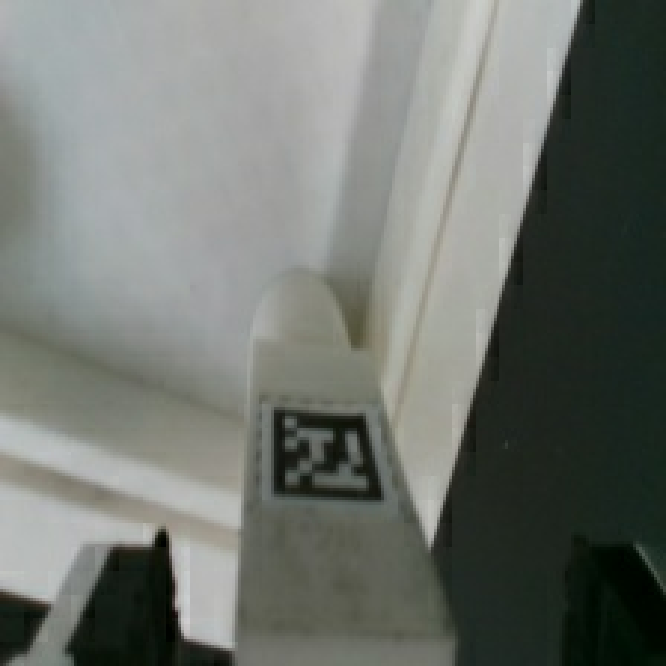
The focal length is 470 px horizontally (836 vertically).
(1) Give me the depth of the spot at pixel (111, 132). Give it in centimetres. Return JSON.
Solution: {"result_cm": 13.4}
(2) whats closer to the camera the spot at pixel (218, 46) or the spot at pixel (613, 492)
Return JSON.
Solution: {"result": "spot at pixel (218, 46)"}
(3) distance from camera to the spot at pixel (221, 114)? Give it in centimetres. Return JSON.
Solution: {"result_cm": 13.8}
